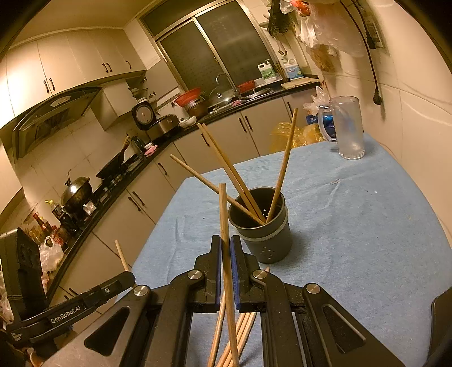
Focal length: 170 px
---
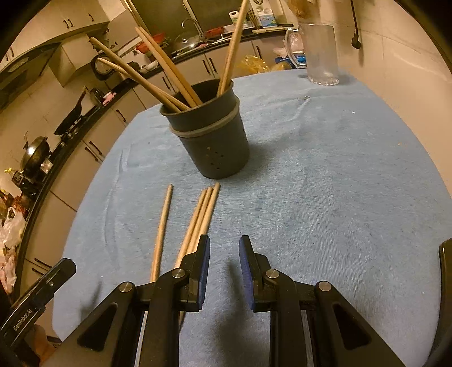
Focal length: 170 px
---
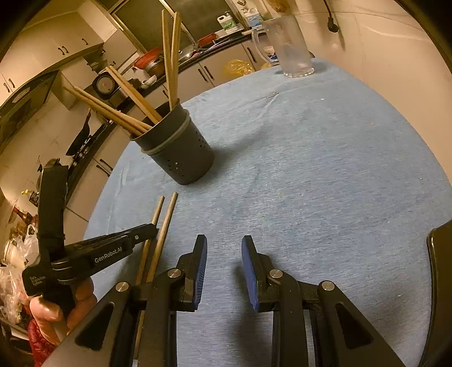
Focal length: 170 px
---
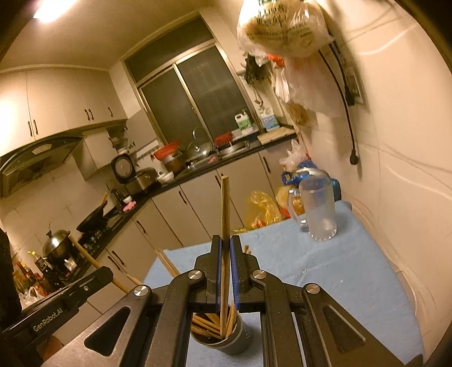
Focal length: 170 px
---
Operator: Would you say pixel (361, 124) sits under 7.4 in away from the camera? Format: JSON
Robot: {"result": false}
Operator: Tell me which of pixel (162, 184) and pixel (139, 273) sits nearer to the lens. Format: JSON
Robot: {"result": "pixel (139, 273)"}
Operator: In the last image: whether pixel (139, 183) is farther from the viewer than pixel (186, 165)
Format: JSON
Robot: {"result": false}
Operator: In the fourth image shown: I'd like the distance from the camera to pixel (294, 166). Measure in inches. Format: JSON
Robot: {"result_in": 41.9}
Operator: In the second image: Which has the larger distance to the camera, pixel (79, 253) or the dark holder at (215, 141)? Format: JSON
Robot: {"result": "pixel (79, 253)"}
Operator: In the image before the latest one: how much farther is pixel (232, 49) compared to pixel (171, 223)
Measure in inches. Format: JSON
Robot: {"result_in": 29.1}
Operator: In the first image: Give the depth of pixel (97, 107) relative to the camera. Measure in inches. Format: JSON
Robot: {"result_in": 48.9}
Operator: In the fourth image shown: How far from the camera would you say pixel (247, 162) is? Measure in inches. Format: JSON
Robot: {"result_in": 53.7}
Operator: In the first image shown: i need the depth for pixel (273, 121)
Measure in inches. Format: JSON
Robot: {"result_in": 50.5}
